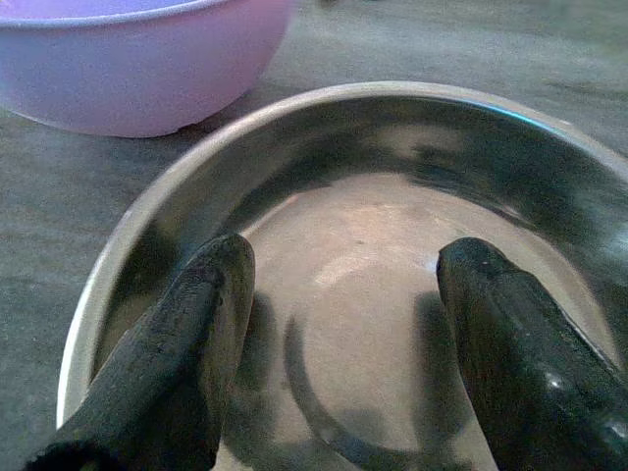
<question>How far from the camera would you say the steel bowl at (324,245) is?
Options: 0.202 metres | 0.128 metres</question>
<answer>0.128 metres</answer>
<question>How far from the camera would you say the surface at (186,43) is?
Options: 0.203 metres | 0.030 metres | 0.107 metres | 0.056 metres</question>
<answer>0.107 metres</answer>
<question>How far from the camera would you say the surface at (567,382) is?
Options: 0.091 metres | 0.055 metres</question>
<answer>0.055 metres</answer>
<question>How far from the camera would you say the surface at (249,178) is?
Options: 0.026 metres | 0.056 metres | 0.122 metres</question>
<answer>0.122 metres</answer>
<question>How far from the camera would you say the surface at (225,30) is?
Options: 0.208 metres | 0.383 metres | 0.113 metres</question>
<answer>0.113 metres</answer>
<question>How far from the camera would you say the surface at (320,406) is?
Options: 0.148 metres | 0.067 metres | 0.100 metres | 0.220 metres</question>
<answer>0.100 metres</answer>
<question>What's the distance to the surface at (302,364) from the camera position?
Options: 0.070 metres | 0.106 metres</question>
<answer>0.106 metres</answer>
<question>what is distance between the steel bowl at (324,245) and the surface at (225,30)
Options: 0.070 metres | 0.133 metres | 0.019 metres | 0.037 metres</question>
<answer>0.070 metres</answer>
